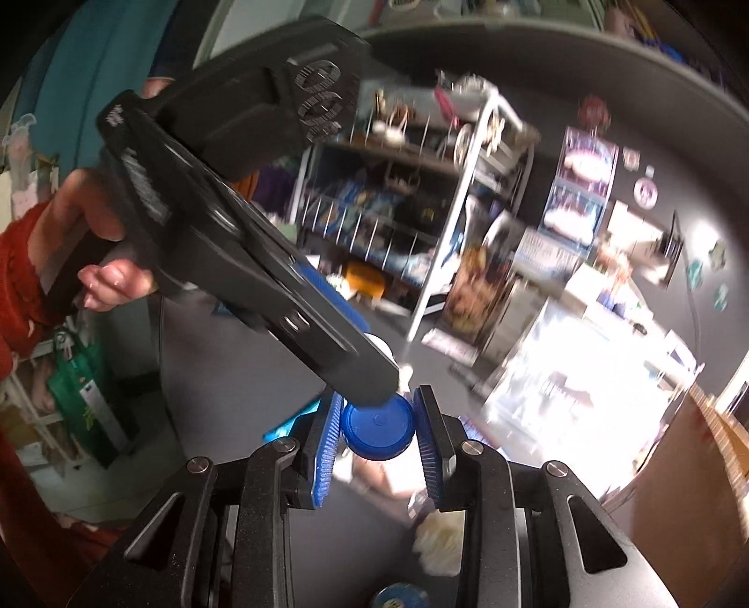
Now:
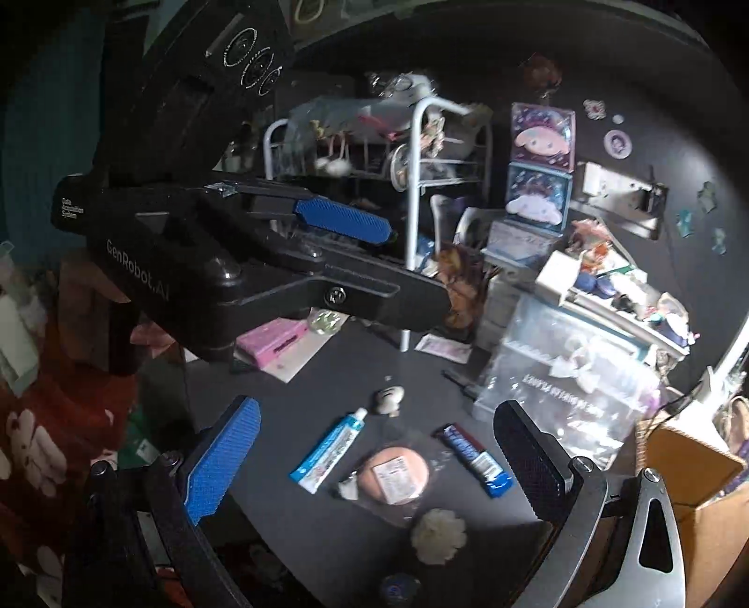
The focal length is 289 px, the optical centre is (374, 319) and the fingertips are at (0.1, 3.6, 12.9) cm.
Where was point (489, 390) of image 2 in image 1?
[501, 391]
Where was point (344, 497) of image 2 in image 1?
[335, 475]
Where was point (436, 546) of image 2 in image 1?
[450, 550]
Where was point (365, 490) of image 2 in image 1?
[362, 471]
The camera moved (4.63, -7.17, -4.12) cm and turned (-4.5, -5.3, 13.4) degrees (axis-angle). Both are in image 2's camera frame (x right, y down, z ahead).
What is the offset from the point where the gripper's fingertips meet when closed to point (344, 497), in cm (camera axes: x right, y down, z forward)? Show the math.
Match in image 1: (335, 475)
Lens distortion: too large to triangulate
Depth ≈ 25.0 cm
Right of the camera ≈ -3.0 cm
Down from the camera ≈ 18.0 cm
Offset = (right, down, depth) − fingertips = (-3.0, 18.0, 25.0) − (0.1, 3.6, 12.9) = (-3.1, 14.4, 12.1) cm
Is that point where the fingertips would close? no
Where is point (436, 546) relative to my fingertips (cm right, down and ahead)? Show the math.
Match in image 1: (450, 550)
Lens distortion: too large to triangulate
Depth ≈ 19.2 cm
Right of the camera ≈ 5.5 cm
Down from the camera ≈ 20.0 cm
Offset = (right, down, depth) − fingertips = (5.5, 20.0, 19.2) − (0.1, 3.6, 12.9) = (5.4, 16.4, 6.3) cm
Is that point where the fingertips would close? no
